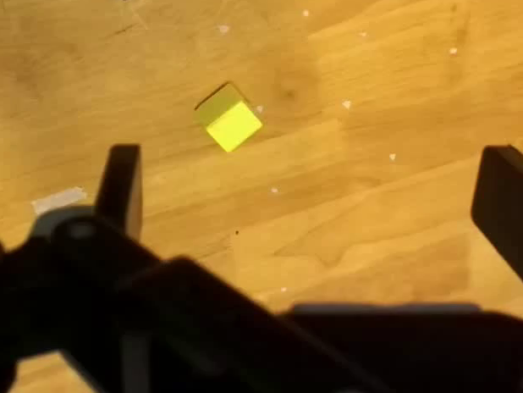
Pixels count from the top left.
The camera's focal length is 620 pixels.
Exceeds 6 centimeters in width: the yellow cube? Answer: no
